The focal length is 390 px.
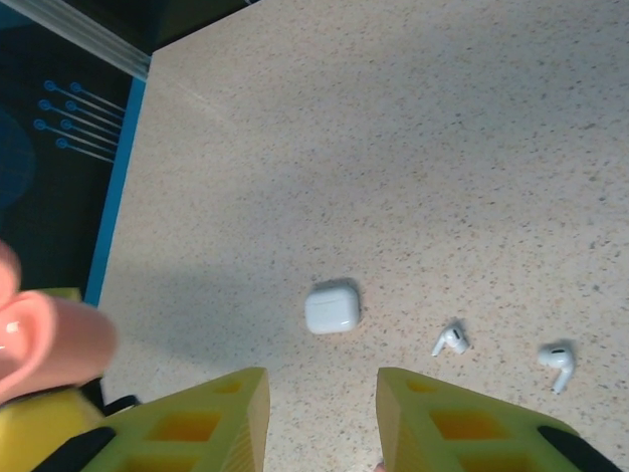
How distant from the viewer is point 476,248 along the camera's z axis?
33.9 centimetres

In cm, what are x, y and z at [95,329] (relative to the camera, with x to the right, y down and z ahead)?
(-5.8, 2.5, 10.3)

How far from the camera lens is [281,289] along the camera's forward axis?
1.491ft

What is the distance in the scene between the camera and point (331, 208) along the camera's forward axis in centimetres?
44.0

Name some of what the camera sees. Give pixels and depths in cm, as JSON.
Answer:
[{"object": "shut white case", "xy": [332, 307], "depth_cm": 38.6}, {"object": "white earbud", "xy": [450, 339], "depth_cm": 32.3}]

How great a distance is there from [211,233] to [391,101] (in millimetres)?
294

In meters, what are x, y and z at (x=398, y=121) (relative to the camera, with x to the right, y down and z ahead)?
(0.088, -0.121, 0.414)

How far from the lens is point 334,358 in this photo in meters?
0.395

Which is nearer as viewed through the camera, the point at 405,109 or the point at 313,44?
the point at 405,109

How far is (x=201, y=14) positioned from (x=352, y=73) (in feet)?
1.169

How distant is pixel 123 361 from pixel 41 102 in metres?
0.470

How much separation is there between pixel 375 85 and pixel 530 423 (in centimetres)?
42.8

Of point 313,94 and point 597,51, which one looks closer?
point 597,51

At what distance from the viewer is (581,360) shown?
0.279m

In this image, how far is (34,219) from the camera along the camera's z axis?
0.675 meters

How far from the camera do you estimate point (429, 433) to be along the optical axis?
2.39 inches

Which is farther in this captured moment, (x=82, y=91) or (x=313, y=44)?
(x=82, y=91)

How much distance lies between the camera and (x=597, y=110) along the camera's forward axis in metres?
0.309
